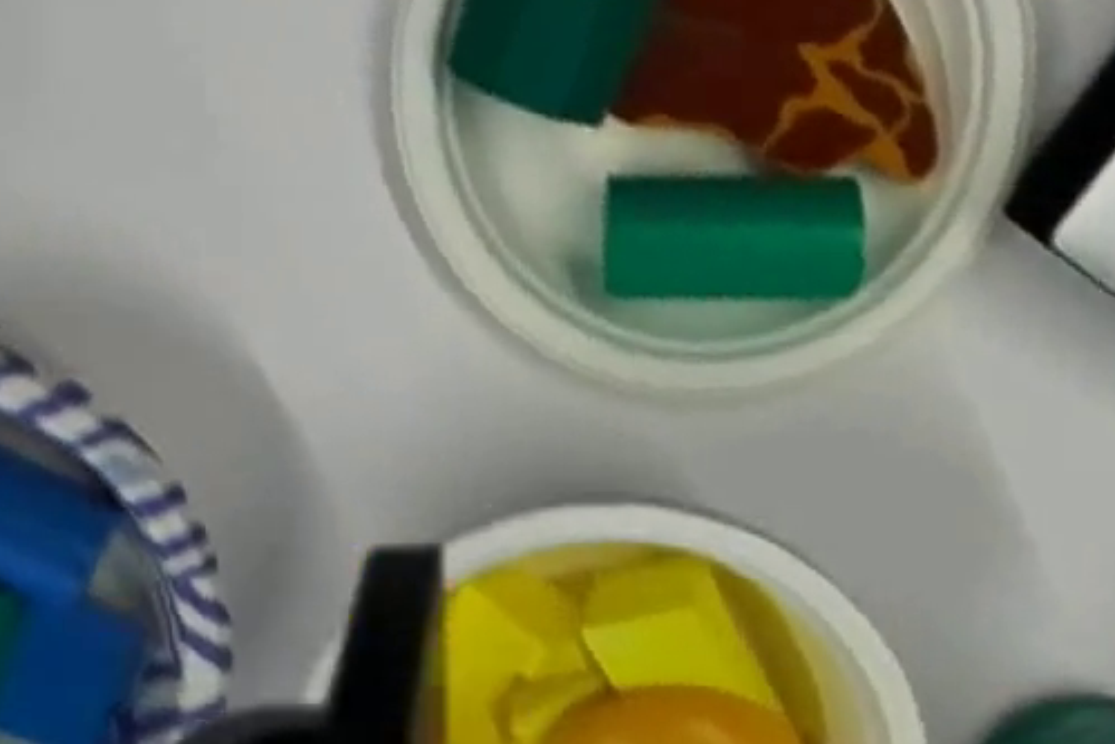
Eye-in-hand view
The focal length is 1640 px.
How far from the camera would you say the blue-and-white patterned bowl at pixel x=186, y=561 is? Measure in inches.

about 15.6 in

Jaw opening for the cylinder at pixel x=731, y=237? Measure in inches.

about 1.2 in

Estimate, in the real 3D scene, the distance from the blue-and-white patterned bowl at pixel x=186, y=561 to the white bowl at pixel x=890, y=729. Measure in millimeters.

about 174 mm

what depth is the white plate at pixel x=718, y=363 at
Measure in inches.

about 16.4 in

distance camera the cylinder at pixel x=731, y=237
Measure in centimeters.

about 39.3 cm

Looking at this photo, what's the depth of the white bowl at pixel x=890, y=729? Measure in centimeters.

about 39.3 cm

